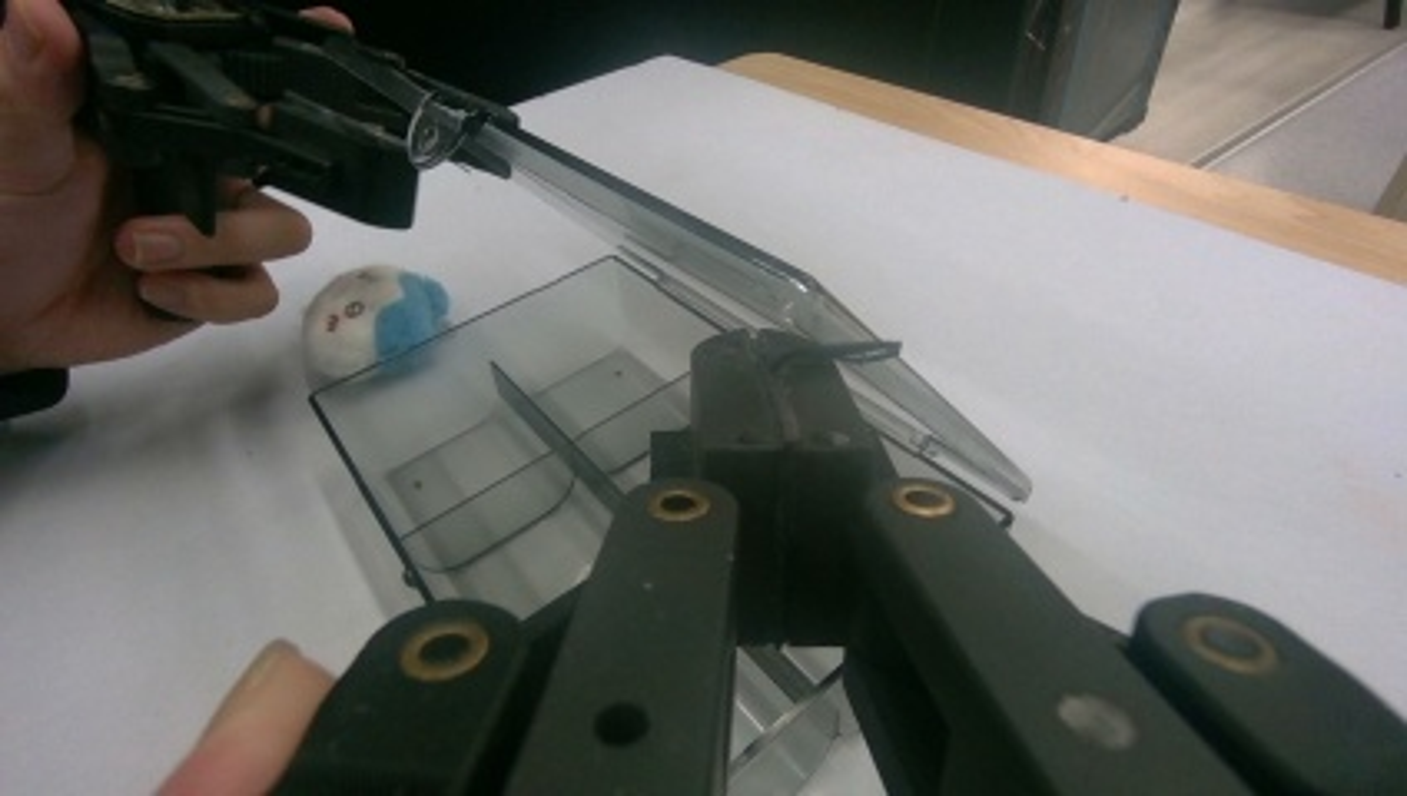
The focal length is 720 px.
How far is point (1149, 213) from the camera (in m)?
0.359
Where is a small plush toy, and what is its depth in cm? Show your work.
Location: (373, 320)
Endpoints: (304, 341), (443, 286)
Apparent span = √((443 − 304)² + (341 − 286)²) = 149 px
Actual span ≈ 6.2 cm
Depth = focal length × actual span / apparent span = 720 × 6.2 / 149 = 30.0 cm
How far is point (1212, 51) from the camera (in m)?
2.363
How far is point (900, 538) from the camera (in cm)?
6.7
